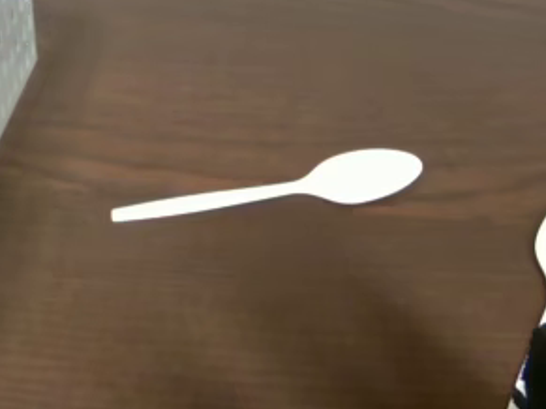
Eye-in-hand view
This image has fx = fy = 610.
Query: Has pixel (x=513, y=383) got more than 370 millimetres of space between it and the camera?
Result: no
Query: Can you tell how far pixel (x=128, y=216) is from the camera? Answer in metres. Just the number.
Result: 0.310
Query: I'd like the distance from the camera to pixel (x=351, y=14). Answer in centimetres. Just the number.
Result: 47.5
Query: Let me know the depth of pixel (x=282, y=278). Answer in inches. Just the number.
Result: 11.6
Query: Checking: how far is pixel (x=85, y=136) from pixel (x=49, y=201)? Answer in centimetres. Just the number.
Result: 5.4
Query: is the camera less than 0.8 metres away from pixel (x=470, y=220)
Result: yes
